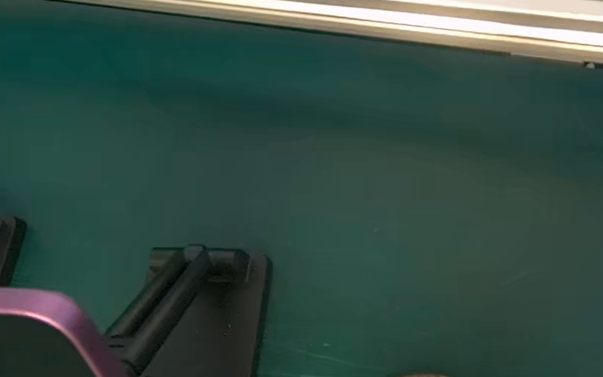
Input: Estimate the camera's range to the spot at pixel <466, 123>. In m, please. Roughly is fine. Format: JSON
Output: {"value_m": 0.30}
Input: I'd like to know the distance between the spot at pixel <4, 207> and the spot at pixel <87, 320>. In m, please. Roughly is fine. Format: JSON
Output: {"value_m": 0.24}
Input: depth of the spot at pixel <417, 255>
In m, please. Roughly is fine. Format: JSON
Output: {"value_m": 0.28}
